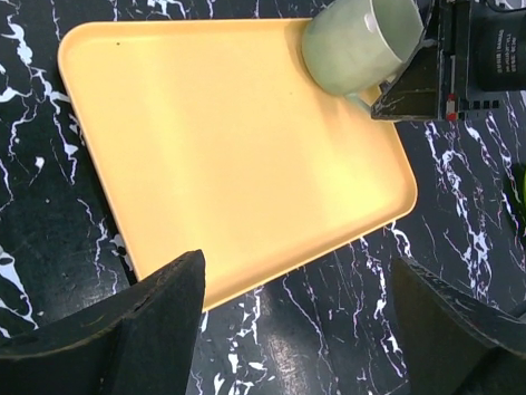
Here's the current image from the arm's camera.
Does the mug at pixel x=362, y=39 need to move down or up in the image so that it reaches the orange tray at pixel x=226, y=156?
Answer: down
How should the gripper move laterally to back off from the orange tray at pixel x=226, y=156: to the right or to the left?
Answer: right
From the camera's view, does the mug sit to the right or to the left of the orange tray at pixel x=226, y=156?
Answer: right
